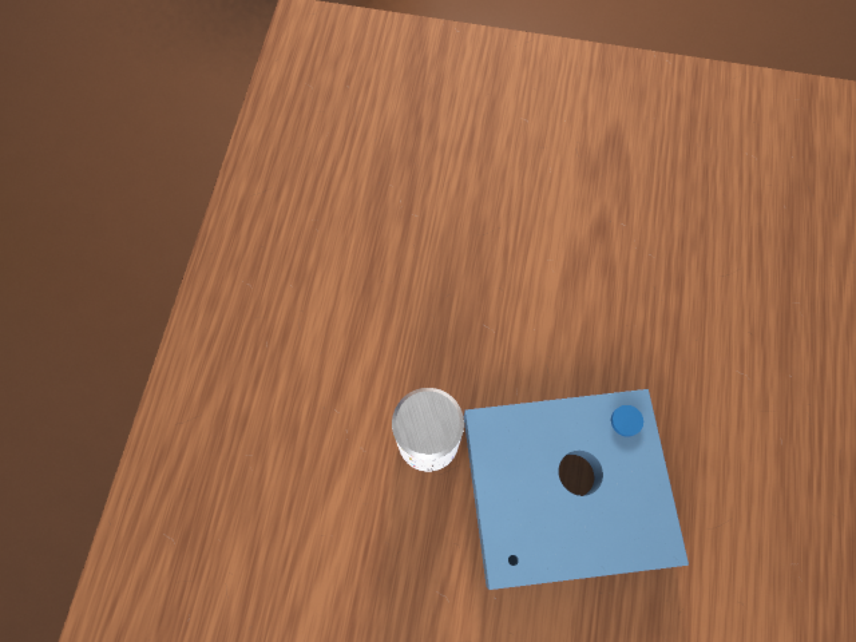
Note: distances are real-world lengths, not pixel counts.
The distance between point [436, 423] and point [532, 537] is 16.1 centimeters.
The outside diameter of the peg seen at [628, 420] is 3.2 centimeters.
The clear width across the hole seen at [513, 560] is 1.0 centimeters.
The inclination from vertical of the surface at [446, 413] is 90°.
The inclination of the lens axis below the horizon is 71°.
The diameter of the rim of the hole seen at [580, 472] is 4.5 centimeters.
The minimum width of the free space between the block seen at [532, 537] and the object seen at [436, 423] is 0.9 centimeters.
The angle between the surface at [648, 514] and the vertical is 90°.
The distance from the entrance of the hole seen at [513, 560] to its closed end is 1.2 centimeters.
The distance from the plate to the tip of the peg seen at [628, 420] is 0.7 centimeters.
